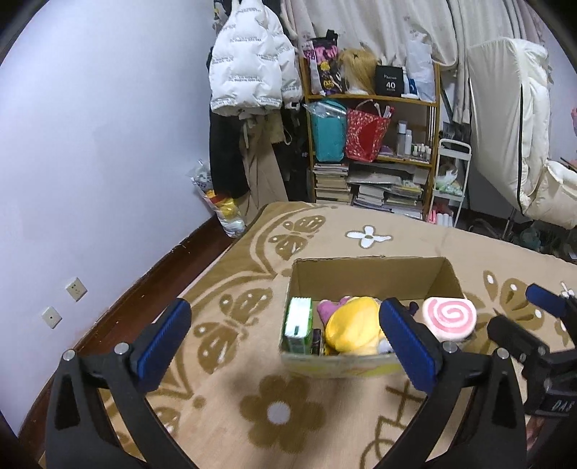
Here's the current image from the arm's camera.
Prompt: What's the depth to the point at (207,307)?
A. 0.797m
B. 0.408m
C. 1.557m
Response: B. 0.408m

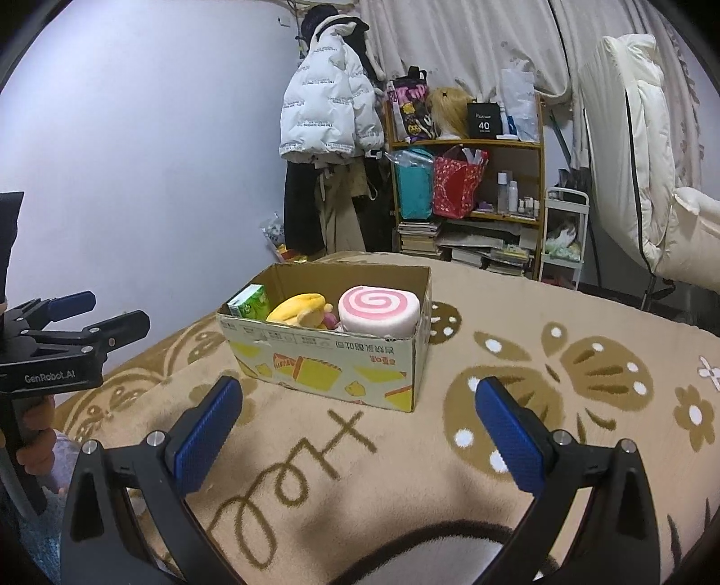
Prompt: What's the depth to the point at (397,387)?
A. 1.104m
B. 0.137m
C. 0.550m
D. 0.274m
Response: D. 0.274m

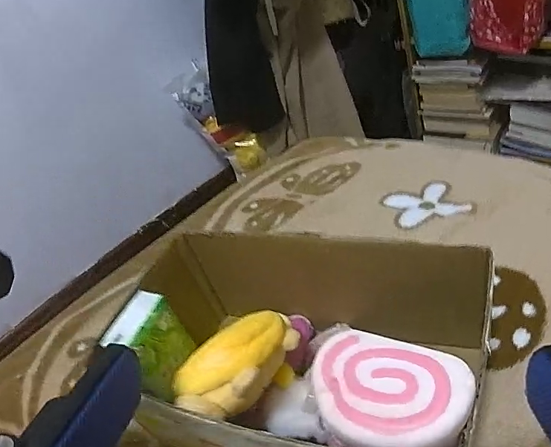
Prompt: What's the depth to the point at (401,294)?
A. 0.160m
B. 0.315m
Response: B. 0.315m

